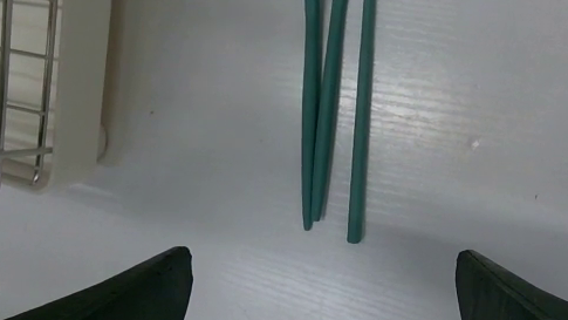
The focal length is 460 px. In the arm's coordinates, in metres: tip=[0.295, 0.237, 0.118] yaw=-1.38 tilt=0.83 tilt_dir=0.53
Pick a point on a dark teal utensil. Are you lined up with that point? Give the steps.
Dark teal utensil: pixel (356, 222)
Spot straight below the gripper: (397, 218)
Gap right in the picture ≈ -0.022 m
Gap up in the picture ≈ -0.003 m
Picture right, in the arm's axes = (cos(yaw), sin(yaw)) = (cos(-1.38), sin(-1.38)) = (0.190, -0.982)
Picture up, in the arm's axes = (-sin(yaw), cos(yaw)) = (0.982, 0.190)
Move = gap right * picture right + gap up * picture up = -0.022 * (0.190, -0.982) + (-0.003) * (0.982, 0.190) = (-0.007, 0.021) m
Goal = tip + move = (0.295, 0.237) + (-0.007, 0.021) = (0.288, 0.258) m
Distance to move = sqrt((-0.007)^2 + 0.021^2) = 0.022 m
Lined up (within 0.02 m)? 0.022 >= 0.02, so no
